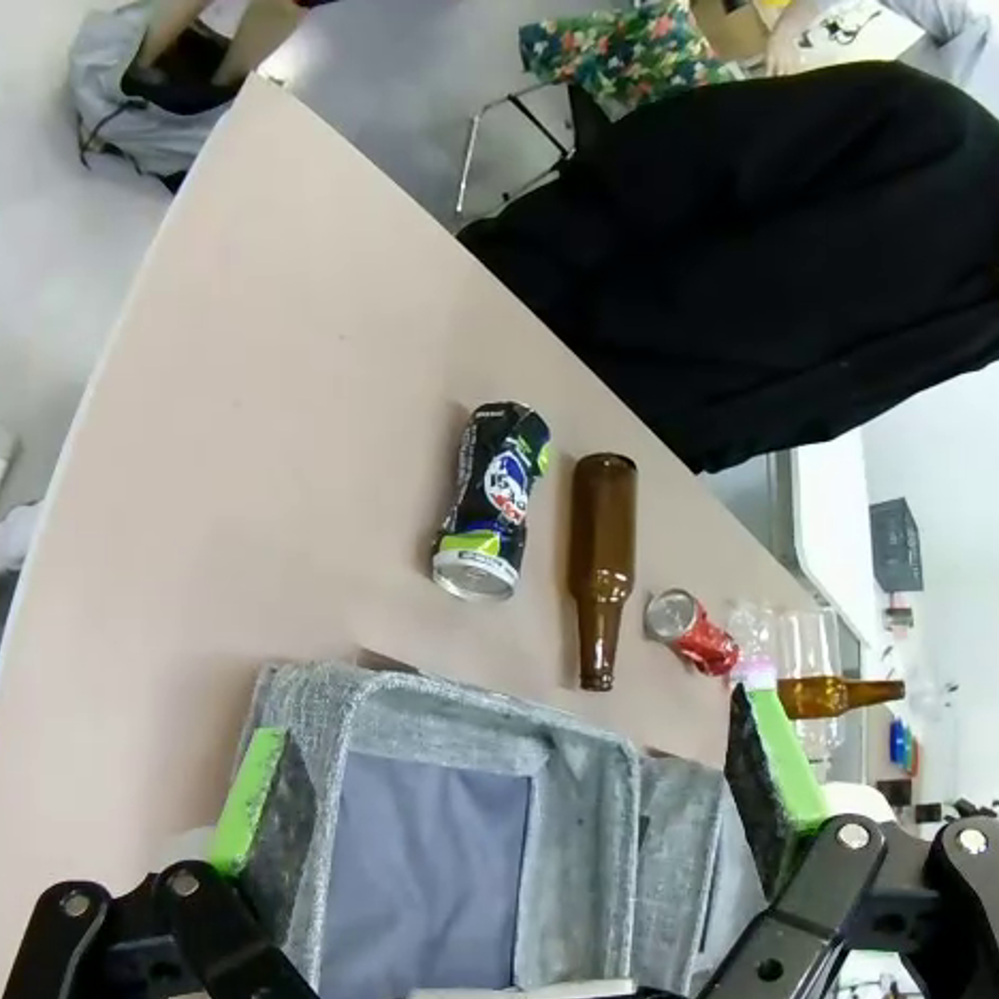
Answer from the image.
Work out how long the can @ (506, 442) is.
Around 13.5 cm
Sanity check: how long is the brown bottle @ (605, 479) really?
Around 19.3 cm
Width of the brown bottle @ (605, 479) greater than 8 cm?
No
